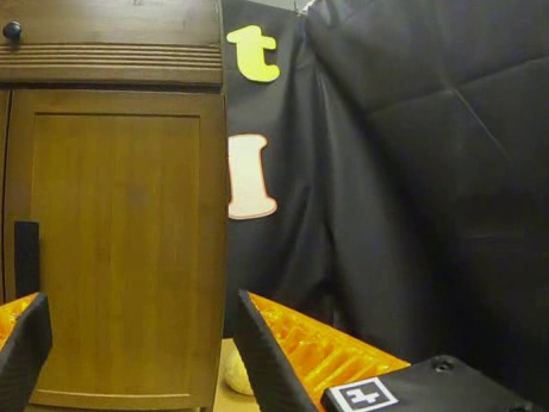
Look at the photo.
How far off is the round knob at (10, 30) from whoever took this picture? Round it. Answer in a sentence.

From the viewpoint of this photo, the round knob at (10, 30) is 33 centimeters away.

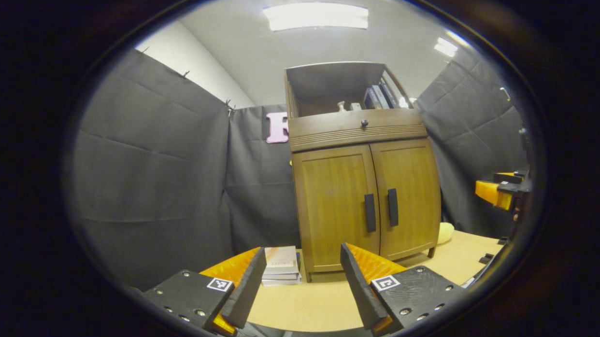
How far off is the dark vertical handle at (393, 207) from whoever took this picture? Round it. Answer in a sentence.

From the viewpoint of this photo, the dark vertical handle at (393, 207) is 48 centimeters away.

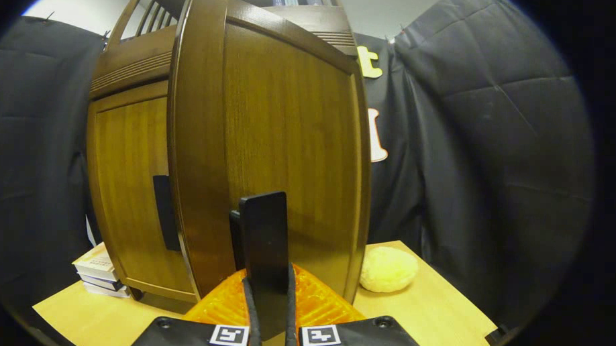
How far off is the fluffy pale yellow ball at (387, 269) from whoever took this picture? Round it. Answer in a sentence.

From the viewpoint of this photo, the fluffy pale yellow ball at (387, 269) is 50 centimeters away.

